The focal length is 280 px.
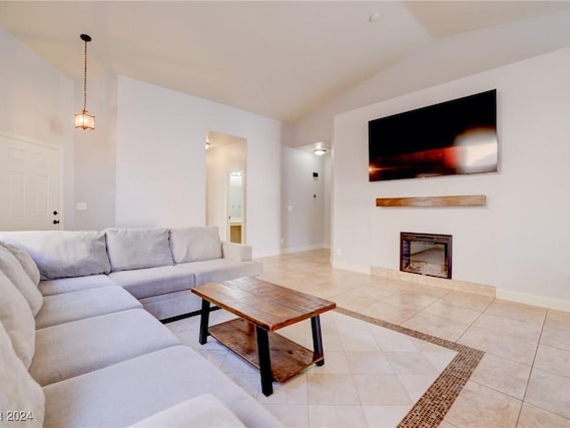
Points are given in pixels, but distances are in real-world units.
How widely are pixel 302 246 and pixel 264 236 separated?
48.2 inches

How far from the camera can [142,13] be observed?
333 cm

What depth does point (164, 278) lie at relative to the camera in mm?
2735

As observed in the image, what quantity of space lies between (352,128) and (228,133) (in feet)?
8.21

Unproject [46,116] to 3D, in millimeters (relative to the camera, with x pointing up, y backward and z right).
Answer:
(1508, -4475, -3688)

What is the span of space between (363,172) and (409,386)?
144 inches

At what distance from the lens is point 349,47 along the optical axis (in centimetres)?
415

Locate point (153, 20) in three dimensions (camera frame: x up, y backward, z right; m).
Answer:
(2.35, -3.44, -1.58)

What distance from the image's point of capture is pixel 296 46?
409 centimetres

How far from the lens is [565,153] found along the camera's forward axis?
2.90 meters

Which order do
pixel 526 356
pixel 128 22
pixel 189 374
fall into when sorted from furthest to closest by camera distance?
pixel 128 22
pixel 526 356
pixel 189 374

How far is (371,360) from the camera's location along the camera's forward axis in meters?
2.01

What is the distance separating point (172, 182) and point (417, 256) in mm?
4297

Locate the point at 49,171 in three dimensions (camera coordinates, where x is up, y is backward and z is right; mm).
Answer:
(663, -4546, -3700)

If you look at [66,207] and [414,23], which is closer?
[414,23]

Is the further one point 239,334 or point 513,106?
point 513,106

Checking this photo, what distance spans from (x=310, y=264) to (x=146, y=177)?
3329mm

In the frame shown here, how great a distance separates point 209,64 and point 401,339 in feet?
14.8

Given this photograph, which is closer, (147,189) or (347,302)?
(347,302)

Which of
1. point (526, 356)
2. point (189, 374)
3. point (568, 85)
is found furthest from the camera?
point (568, 85)

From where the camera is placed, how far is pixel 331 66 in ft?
15.0

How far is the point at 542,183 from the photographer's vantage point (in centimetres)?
304

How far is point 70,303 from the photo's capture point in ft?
6.50
